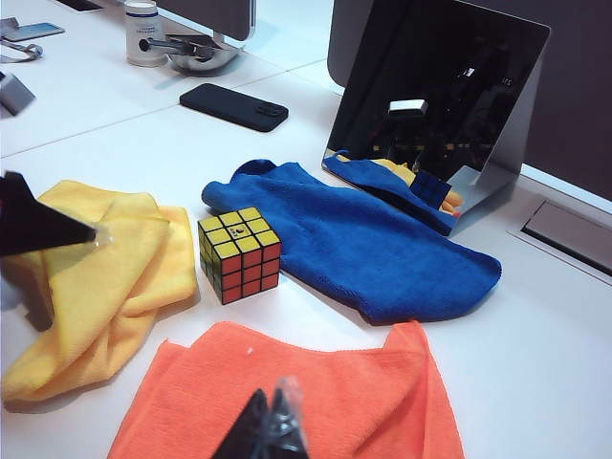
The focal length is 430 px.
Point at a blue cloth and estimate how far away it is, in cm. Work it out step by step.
Location: (351, 246)
Edge pixels: (225, 184), (469, 309)
Apparent size = sqrt((469 - 225)^2 + (309 - 184)^2) = 274 px
Actual size: about 28.4 cm
Distance = focal length * actual size / apparent size = 430 * 28.4 / 274 = 44.6 cm
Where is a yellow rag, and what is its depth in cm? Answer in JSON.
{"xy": [107, 289], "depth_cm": 34.1}
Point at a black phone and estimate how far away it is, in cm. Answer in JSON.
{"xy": [255, 114], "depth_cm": 66.5}
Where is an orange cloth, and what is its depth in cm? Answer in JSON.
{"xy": [375, 402], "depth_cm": 29.2}
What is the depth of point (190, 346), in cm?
33.5
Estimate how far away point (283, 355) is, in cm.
34.3
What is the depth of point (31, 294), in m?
0.376
